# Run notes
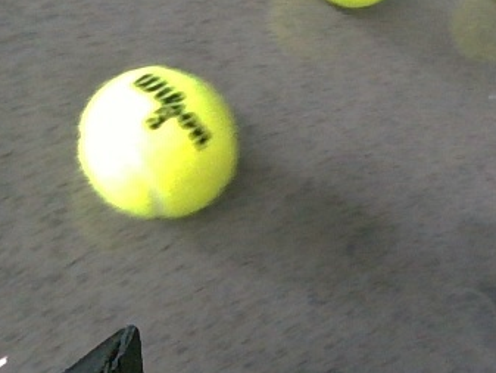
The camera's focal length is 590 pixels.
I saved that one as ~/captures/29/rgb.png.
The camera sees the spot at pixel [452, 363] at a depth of 0.32 m.
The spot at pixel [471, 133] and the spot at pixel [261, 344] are 0.23 m apart.
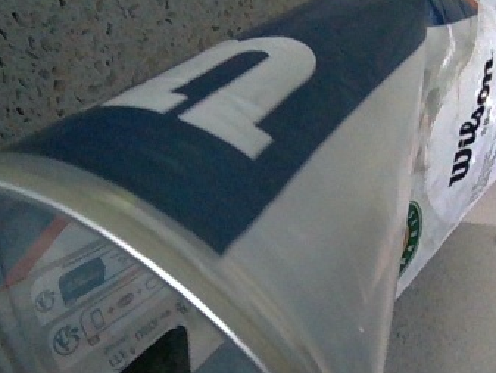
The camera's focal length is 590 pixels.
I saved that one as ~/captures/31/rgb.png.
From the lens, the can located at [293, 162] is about 0.08 m away.
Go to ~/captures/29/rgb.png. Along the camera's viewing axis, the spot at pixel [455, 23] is 0.45 m out.
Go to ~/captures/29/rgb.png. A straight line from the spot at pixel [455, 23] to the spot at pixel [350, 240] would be 0.23 m long.
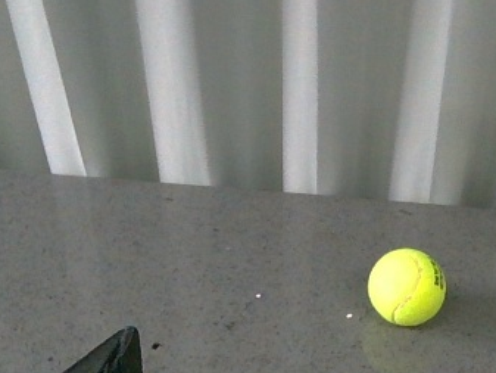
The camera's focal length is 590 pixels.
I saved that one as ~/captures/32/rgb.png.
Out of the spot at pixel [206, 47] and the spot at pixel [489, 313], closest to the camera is the spot at pixel [489, 313].
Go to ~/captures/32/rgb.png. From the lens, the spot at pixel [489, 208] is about 0.69 m away.
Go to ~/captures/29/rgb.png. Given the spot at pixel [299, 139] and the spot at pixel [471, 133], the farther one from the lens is the spot at pixel [471, 133].
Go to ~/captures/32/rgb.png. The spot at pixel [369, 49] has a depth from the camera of 0.63 m.
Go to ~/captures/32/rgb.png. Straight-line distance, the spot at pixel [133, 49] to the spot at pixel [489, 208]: 0.46 m.
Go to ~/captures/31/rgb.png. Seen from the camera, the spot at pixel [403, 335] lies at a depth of 0.30 m.
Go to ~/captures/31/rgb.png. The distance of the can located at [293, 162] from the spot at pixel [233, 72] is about 0.02 m.
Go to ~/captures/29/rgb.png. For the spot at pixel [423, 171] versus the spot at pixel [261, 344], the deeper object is the spot at pixel [423, 171].
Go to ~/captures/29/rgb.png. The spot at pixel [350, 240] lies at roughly 0.33 m from the camera.
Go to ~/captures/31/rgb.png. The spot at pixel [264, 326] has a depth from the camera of 0.06 m.
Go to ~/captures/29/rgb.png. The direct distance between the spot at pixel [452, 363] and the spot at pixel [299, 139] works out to 0.16 m.
